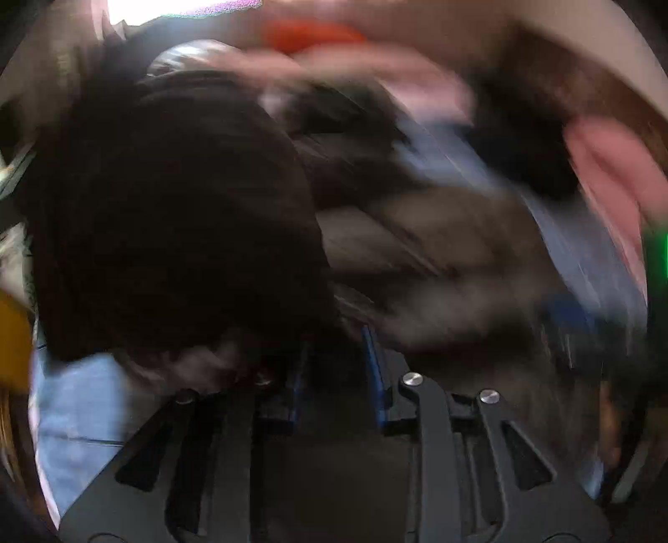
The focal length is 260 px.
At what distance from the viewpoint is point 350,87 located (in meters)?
0.38

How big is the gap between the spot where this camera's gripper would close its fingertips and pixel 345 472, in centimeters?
16.2

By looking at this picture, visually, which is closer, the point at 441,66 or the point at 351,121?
the point at 351,121

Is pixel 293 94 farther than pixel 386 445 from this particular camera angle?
Yes

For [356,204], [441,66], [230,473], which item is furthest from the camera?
[441,66]

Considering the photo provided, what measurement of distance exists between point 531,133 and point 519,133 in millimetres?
31

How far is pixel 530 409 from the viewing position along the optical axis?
0.19 metres

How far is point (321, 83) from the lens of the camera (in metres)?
0.41

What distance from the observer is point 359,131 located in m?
0.37

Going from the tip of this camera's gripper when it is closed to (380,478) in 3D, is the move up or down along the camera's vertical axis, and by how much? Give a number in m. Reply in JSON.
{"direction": "down", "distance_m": 0.161}

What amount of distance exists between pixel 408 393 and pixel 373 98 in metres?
0.43

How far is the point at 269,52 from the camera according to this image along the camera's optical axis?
0.78 metres

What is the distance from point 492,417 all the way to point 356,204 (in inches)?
11.46

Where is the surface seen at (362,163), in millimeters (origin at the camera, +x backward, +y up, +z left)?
(-332, 140, -38)

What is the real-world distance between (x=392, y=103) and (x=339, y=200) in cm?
21.7

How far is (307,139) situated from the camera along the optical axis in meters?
0.37

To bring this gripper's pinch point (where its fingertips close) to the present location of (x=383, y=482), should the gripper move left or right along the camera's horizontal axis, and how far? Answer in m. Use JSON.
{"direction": "right", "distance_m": 0.045}

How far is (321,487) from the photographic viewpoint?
17.0cm

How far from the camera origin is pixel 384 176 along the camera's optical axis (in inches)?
13.43

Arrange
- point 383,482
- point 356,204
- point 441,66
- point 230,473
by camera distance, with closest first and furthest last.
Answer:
point 230,473
point 383,482
point 356,204
point 441,66

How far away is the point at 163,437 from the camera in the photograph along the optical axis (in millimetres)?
52

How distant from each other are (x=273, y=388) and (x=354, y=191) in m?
0.28

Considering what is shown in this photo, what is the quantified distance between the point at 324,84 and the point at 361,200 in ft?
0.93

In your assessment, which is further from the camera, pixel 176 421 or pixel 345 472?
pixel 345 472

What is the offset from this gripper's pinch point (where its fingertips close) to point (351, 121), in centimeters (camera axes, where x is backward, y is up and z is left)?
(-24.9, 27.6, -2.8)

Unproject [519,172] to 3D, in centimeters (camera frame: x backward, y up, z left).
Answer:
(-41.1, 19.7, -38.9)

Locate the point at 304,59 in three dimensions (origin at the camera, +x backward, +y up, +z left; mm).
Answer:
(-757, 807, 118)
